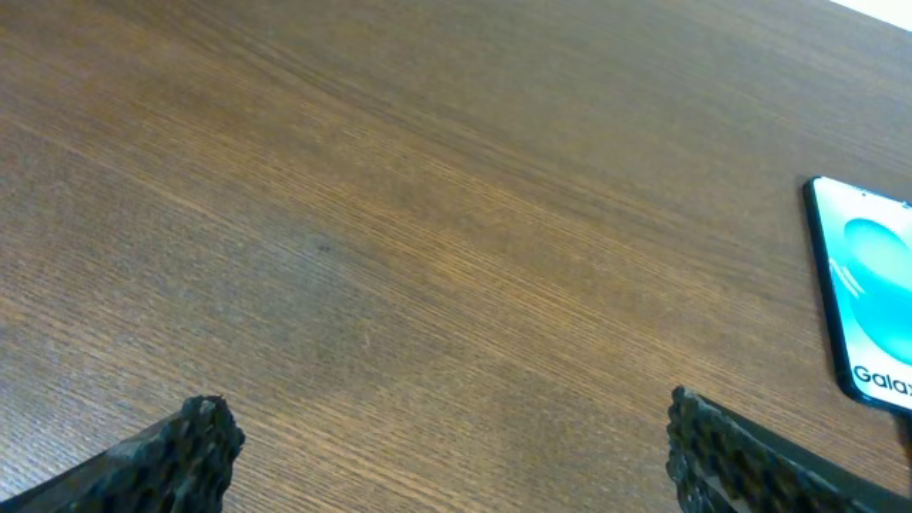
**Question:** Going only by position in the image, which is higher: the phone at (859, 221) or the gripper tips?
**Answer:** the phone at (859, 221)

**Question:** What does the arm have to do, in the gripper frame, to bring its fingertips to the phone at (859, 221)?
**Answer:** 258 mm to the right, 36 mm down, 203 mm forward

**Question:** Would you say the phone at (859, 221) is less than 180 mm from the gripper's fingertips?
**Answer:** nope

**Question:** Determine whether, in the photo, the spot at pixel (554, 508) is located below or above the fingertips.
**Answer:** below

